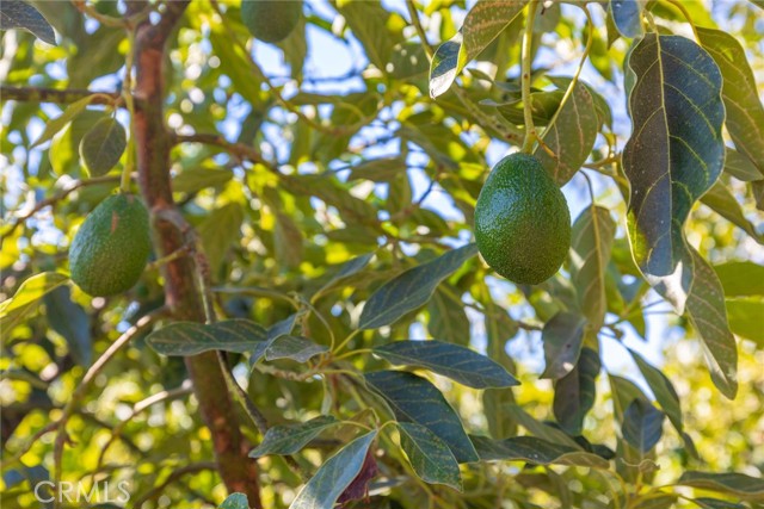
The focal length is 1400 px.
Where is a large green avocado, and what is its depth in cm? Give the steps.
Pixel: (522, 221)
Edges: (512, 154), (531, 284)
Size in pixels = sqrt((531 - 512)^2 + (284 - 154)^2) = 131 px
True size: about 9.8 cm
Depth = focal length * true size / size in pixels = 1400 * 9.8 / 131 = 104.7 cm
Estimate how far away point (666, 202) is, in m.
0.996
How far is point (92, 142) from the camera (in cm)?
139.3
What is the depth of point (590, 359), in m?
1.398
